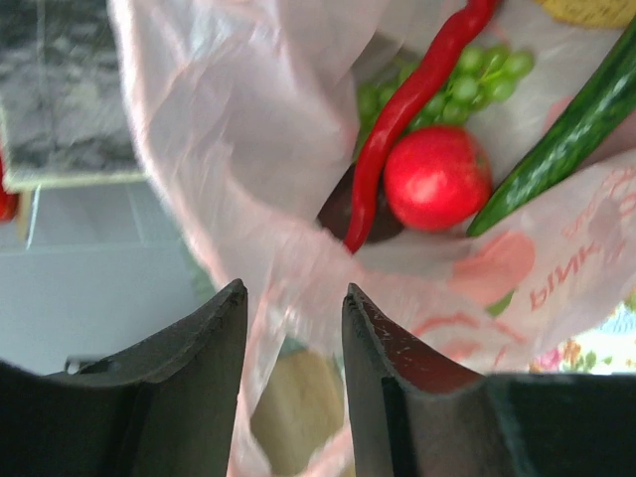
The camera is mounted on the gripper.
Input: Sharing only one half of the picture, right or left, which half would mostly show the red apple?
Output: right
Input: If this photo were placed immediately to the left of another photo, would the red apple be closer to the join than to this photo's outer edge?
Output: yes
